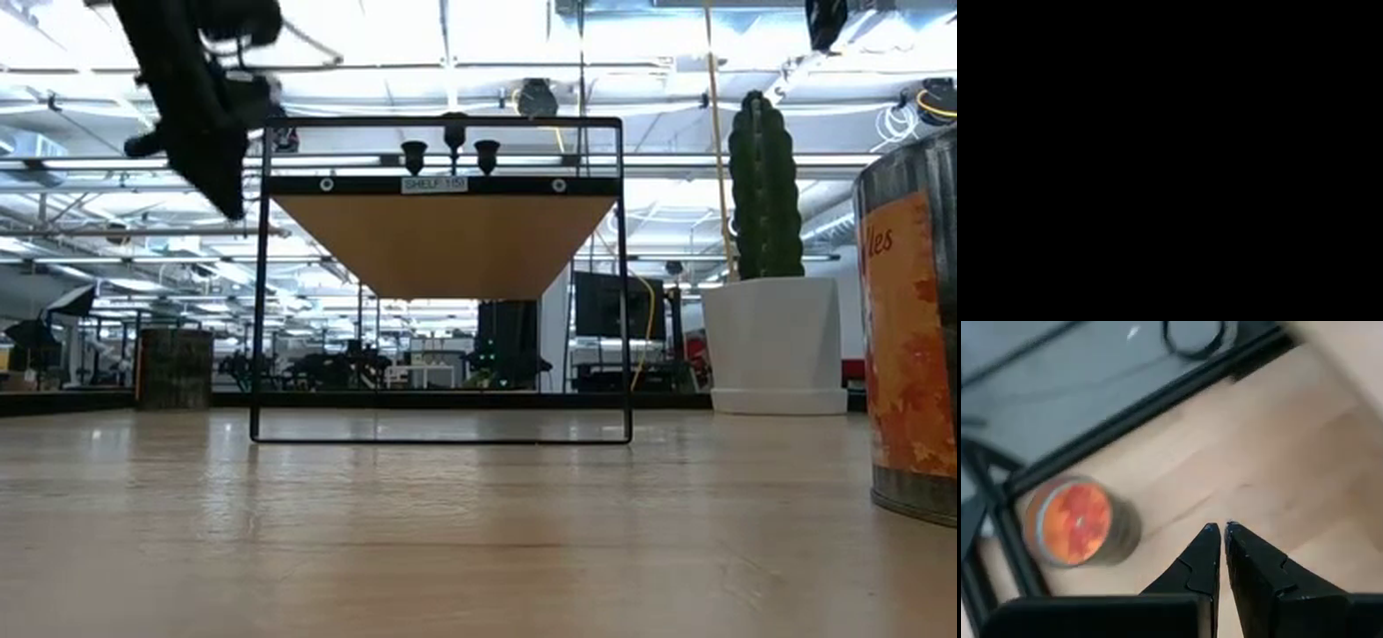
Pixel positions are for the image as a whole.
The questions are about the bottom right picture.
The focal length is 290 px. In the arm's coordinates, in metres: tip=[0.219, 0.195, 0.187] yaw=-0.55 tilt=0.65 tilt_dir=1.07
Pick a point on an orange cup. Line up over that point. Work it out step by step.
Orange cup: at (1072, 522)
Going straight down, the gripper lands at: (1211, 555)
Error right in the image ≈ -0.111 m
Error up in the image ≈ 0.022 m
Image right, in the arm's axes = (cos(yaw), sin(yaw)) = (cos(-0.55), sin(-0.55)) = (0.853, -0.523)
Image up, in the arm's axes = (-sin(yaw), cos(yaw)) = (0.523, 0.853)
Move = error right × image right + error up × image up = -0.111 × (0.853, -0.523) + 0.022 × (0.523, 0.853) = (-0.083, 0.077) m
New position = tip + move = (0.219, 0.195) + (-0.083, 0.077) = (0.136, 0.272) m
Distance to move = √((-0.083)² + 0.077²) = 0.113 m
Lined up before moving (within 0.02 m)? 0.113 ≥ 0.02, so no
